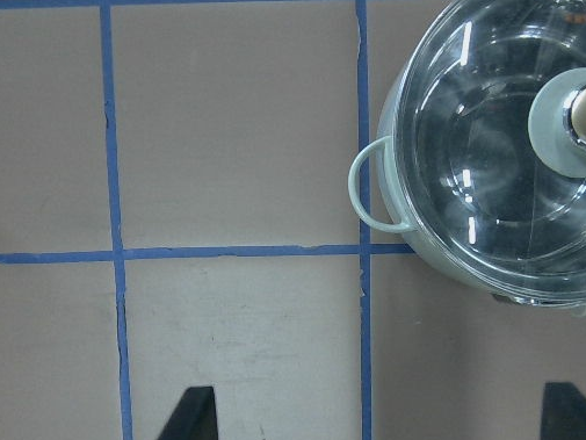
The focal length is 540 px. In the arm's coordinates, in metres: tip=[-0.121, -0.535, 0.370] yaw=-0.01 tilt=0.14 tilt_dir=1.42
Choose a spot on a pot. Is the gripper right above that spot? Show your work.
Pot: at (536, 148)
Going straight down, the gripper lands at: (352, 281)
Offset right in the image ≈ 0.117 m
Offset up in the image ≈ 0.101 m
Image right, in the arm's axes = (cos(yaw), sin(yaw)) = (cos(-0.01), sin(-0.01)) = (1.000, -0.010)
Image up, in the arm's axes = (-sin(yaw), cos(yaw)) = (0.010, 1.000)
Move = offset right * image right + offset up * image up = 0.117 * (1.000, -0.010) + 0.101 * (0.010, 1.000) = (0.118, 0.100) m
Goal = tip + move = (-0.121, -0.535) + (0.118, 0.100) = (-0.003, -0.435) m
Length of the move = sqrt(0.118^2 + 0.100^2) = 0.155 m
Lined up (within 0.02 m)? 0.155 >= 0.02, so no
